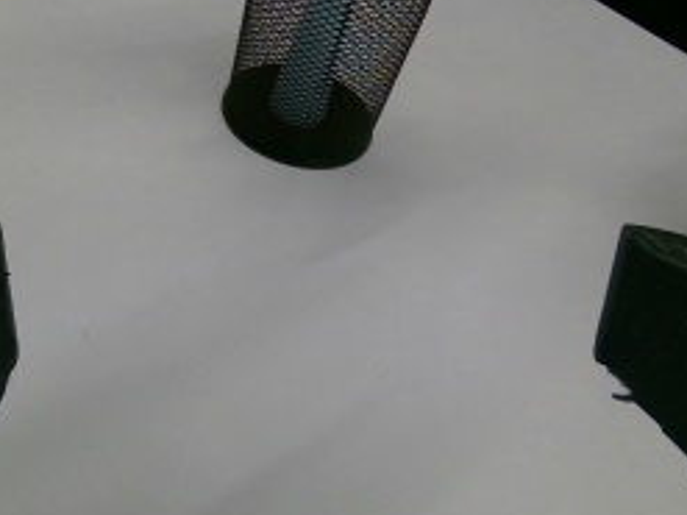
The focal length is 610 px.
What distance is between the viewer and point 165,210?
0.257 meters

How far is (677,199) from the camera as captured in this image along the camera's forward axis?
0.391 metres

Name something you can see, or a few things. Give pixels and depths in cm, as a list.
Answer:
- cup [388,37]: 25.7 cm

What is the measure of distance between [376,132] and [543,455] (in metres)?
0.187

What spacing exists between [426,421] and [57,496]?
0.426 feet

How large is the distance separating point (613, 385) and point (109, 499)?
20.7 cm

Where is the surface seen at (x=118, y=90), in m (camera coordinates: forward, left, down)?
(0.300, 0.117, -0.087)

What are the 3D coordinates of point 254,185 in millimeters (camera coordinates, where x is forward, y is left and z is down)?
(285, 43, -35)

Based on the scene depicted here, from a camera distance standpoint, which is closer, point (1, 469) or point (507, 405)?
point (1, 469)

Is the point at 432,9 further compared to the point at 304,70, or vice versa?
the point at 432,9

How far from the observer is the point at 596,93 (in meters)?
0.456

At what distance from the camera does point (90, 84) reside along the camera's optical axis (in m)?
0.295

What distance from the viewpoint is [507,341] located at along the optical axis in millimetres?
270

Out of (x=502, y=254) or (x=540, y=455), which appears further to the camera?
(x=502, y=254)

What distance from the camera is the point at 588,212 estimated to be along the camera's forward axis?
35.2 centimetres

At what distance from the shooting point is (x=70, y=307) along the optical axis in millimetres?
212

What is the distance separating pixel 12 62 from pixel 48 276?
0.141 meters

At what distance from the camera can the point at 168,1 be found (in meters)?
0.370
